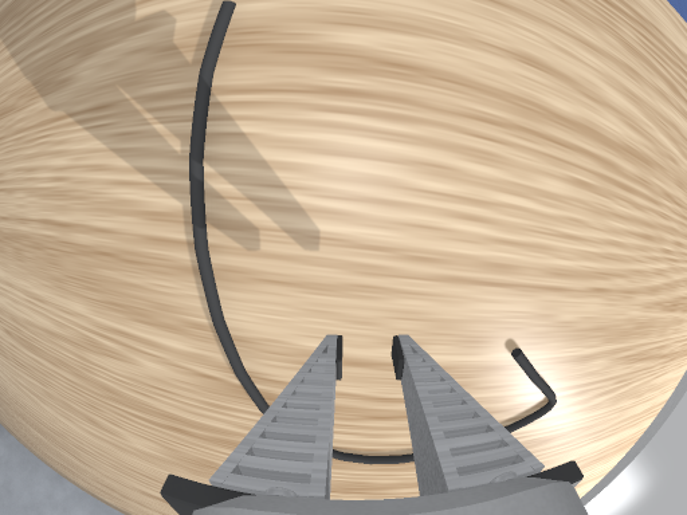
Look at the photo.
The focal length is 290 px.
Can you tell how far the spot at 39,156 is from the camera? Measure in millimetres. Roughly 103mm.
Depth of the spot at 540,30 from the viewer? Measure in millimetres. Estimated at 85mm.
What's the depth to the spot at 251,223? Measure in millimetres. Around 119mm.
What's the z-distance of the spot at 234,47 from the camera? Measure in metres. I'd estimate 0.093m.
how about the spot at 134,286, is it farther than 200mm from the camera No.
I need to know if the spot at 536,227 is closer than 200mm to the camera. Yes.
